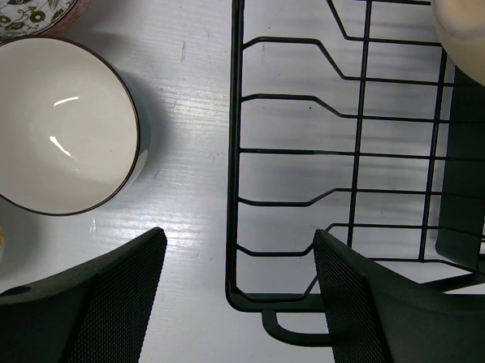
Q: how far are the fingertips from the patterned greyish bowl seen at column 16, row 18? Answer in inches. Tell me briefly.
I'd put it at 9.4 in.
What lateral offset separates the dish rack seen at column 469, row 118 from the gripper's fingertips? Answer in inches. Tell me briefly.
Close to 7.0 in right.
